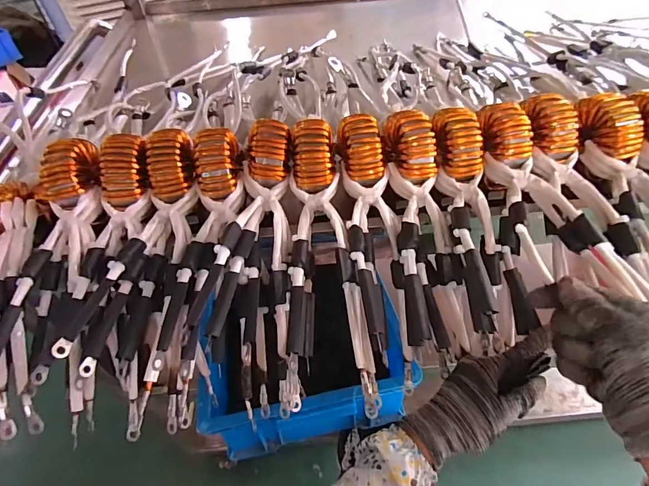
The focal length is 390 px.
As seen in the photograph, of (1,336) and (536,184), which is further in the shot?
(536,184)

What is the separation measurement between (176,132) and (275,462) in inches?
38.72

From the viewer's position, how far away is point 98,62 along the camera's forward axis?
756mm

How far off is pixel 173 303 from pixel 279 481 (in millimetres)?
941

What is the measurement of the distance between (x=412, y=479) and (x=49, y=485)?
4.020 feet

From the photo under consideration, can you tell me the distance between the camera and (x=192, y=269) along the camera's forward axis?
0.361m

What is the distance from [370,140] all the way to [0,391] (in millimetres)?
391

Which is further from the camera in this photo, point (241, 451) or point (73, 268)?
point (241, 451)

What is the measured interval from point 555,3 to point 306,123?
1.235 meters

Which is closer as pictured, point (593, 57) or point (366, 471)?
point (366, 471)

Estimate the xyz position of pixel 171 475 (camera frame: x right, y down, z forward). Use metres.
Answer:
(-0.415, 0.629, 1.056)

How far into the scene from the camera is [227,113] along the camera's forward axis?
19.53 inches

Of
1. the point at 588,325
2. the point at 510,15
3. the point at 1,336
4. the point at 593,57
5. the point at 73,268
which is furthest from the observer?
the point at 510,15

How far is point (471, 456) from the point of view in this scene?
41.91 inches

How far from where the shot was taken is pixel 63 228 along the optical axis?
382 millimetres

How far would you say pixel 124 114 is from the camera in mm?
509

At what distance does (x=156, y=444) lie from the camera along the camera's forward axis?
107.6 centimetres

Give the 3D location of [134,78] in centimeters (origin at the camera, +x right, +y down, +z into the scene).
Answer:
(-44.3, -38.5, 91.2)

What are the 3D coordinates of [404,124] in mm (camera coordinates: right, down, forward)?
(82, -121, 398)

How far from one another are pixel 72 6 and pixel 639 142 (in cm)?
267.7

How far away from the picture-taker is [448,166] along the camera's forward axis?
0.404 metres

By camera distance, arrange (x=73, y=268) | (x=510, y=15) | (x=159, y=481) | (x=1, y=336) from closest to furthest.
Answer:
(x=1, y=336) → (x=73, y=268) → (x=159, y=481) → (x=510, y=15)

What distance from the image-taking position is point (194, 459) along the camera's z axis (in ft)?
3.519
